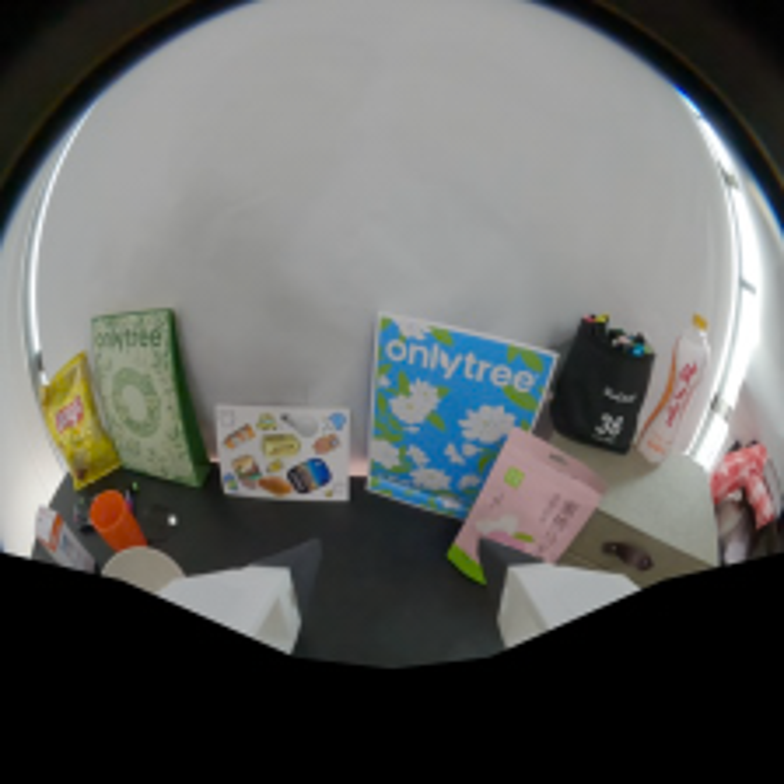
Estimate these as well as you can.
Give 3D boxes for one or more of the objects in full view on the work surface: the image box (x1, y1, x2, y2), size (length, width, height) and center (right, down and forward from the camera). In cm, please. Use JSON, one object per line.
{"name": "pink package", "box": [448, 427, 606, 581], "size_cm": [13.0, 7.3, 19.6], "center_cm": [15.2, 16.7, 31.8]}

